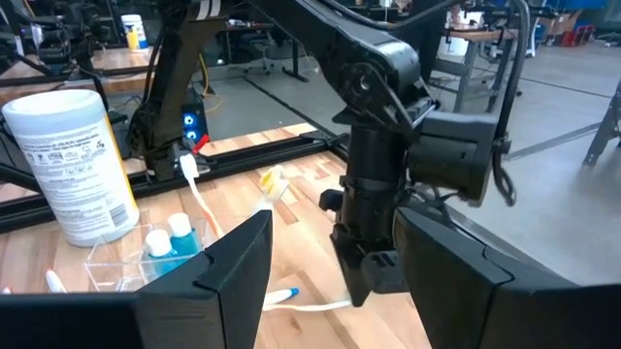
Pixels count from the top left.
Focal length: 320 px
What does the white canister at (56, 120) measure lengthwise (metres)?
0.218
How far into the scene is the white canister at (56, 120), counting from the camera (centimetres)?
38.6
